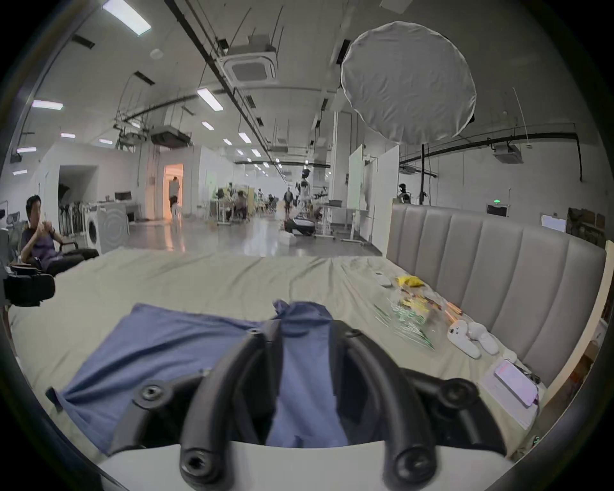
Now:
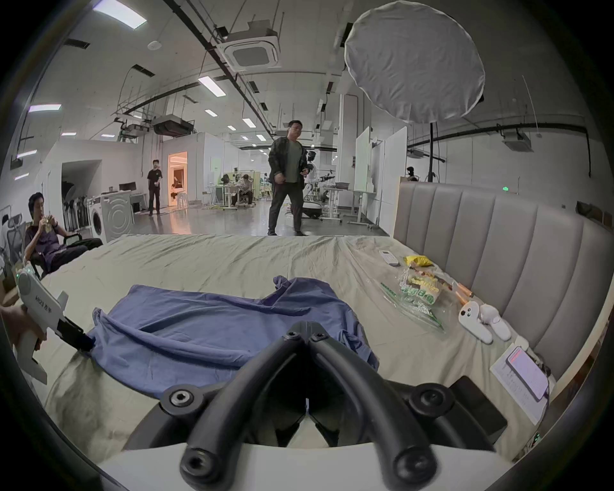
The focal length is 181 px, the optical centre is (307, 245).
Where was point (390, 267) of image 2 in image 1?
[383, 289]
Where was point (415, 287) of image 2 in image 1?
[406, 308]
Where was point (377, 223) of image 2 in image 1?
[369, 241]
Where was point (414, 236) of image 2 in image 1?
[405, 258]
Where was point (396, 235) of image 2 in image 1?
[388, 255]
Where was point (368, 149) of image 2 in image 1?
[361, 166]
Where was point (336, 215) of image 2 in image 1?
[329, 232]
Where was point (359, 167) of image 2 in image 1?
[352, 184]
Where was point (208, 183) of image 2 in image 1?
[203, 196]
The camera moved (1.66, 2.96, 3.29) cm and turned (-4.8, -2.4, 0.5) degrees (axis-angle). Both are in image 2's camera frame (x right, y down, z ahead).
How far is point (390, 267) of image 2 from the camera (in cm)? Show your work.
In image 1: (383, 289)
Lens distortion: too large to triangulate
Depth by eye: about 64.0 cm
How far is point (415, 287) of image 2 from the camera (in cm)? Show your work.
In image 1: (406, 308)
Lens distortion: too large to triangulate
Depth by eye: about 43.6 cm
